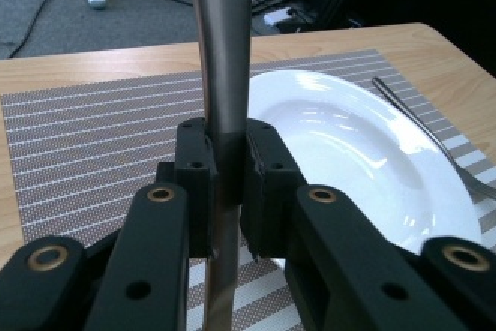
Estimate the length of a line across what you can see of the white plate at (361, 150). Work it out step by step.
Real size ~ 20.4 cm
Opposite edges: (256, 77), (480, 238)
Size in pixels = sqrt((480 - 256)**2 + (238 - 77)**2) = 276 px
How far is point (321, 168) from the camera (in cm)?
27.4
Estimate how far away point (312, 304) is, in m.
0.069
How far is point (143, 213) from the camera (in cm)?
6.8
